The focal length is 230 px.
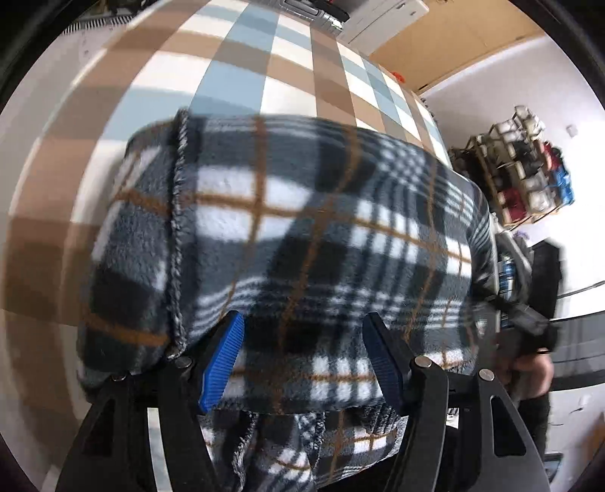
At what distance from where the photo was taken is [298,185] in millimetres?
119

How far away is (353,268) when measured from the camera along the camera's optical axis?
0.126 meters

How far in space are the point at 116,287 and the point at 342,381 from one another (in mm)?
117

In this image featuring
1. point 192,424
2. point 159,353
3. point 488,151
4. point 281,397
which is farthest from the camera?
point 488,151

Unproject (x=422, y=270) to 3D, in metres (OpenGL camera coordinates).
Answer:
(0.085, -0.009, -0.148)

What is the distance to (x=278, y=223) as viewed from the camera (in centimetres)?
11.4

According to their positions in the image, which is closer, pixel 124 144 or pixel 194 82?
pixel 124 144

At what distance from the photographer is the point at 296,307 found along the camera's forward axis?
0.392ft

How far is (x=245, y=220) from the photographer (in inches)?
4.10

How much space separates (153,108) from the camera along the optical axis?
4.05 inches

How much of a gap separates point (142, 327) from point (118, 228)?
40 mm

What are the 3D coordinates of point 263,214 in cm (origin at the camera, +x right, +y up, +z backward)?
(-1.8, 2.0, -10.9)

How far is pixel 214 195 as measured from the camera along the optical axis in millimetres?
97

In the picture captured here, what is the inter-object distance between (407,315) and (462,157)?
1.714 meters

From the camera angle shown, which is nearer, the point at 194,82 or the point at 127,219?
the point at 127,219

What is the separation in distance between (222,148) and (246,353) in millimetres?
104

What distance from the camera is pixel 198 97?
4.88 inches

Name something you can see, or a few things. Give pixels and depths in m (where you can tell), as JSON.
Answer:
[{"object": "thick fleece garment", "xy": [302, 226], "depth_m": 0.120}, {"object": "checked tablecloth", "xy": [246, 56]}]
